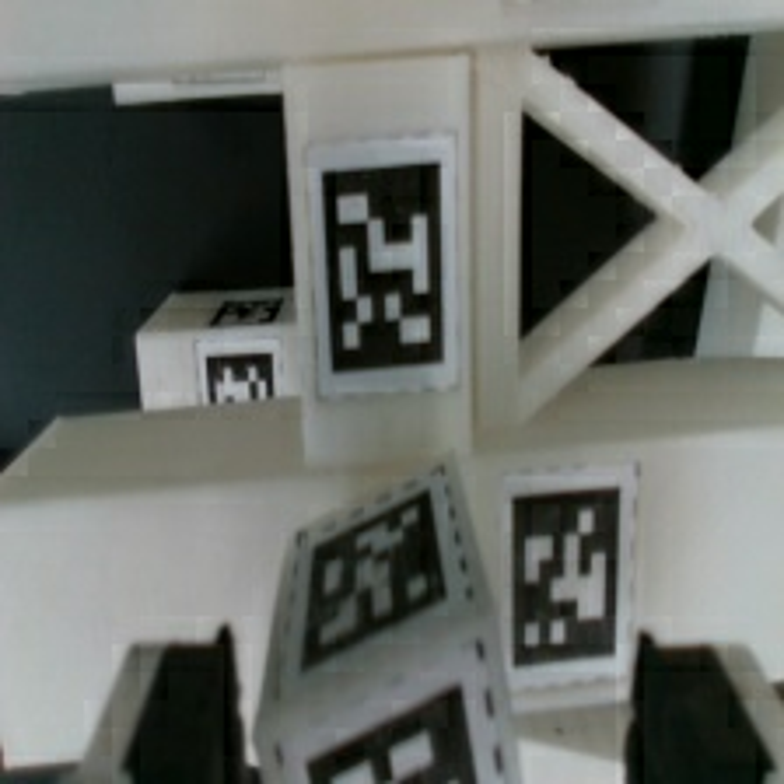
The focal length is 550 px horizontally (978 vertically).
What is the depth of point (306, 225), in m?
0.093
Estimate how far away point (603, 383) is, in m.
0.118
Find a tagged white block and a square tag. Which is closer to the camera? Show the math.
Tagged white block: at (386, 656), depth ≈ 6.7 cm
Square tag: at (383, 215), depth ≈ 9.3 cm
Depths: 6.7 < 9.3
Closer: tagged white block
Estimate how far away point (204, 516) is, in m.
0.099
